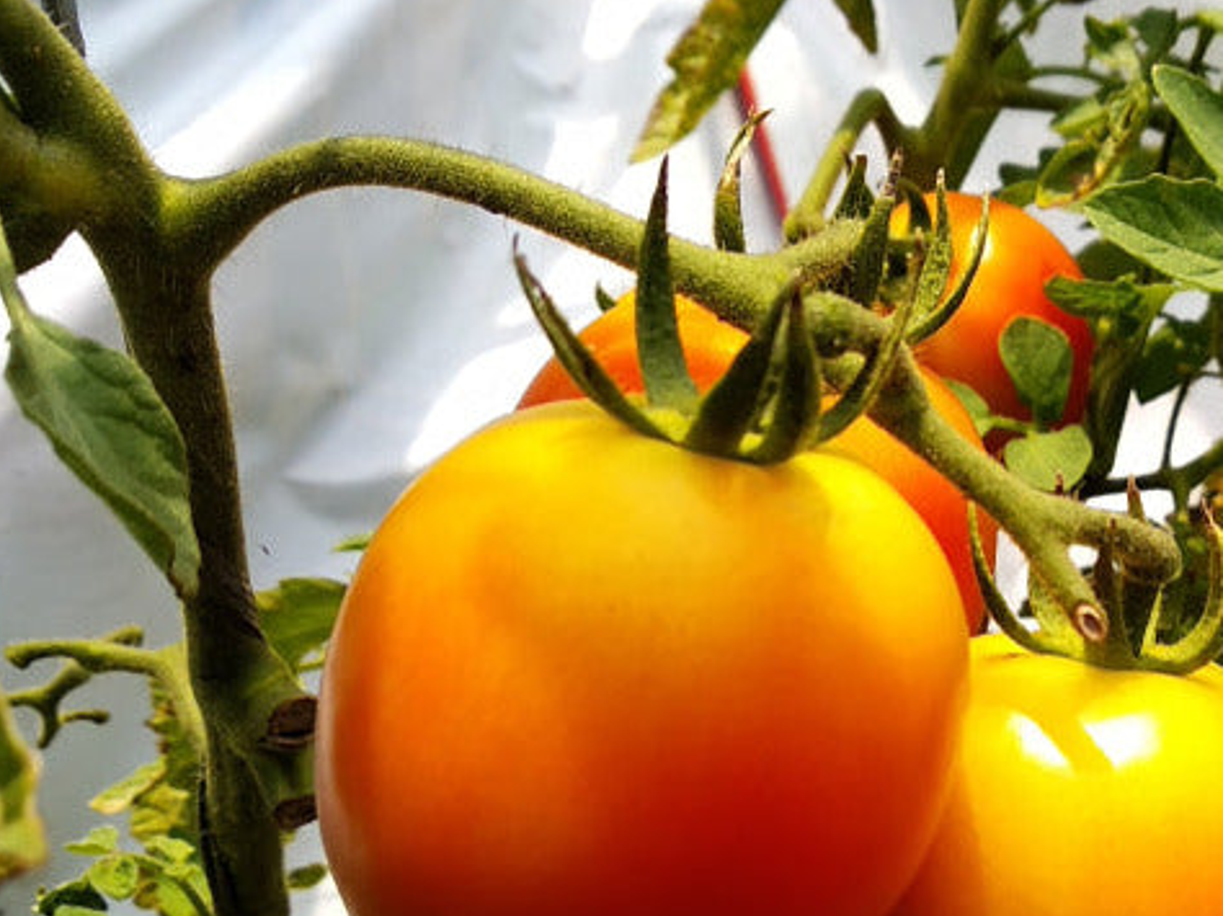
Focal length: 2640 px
Work out how far the fuzzy stem located at (491, 192) is from the thick green stem located at (220, 690). (Unit: inches) Number only.
3.0

Work out how far the ripe tomato located at (630, 734) is from the green leaf located at (109, 437). (Unit: inches) Number only.
2.4

Work out how far the orange tomato located at (850, 445) is from the point at (1146, 888). (Unit: inches) Number only.
2.8

Work out how far the point at (811, 656) is from the point at (710, 594). (Unit: inches) Number only.
0.5

Which is nearer to us in this shot, the green leaf located at (109, 437) or the thick green stem located at (220, 690)?
green leaf

How much distance separates the camera from the orange tomato located at (850, 445), in inches? Number only.
13.1

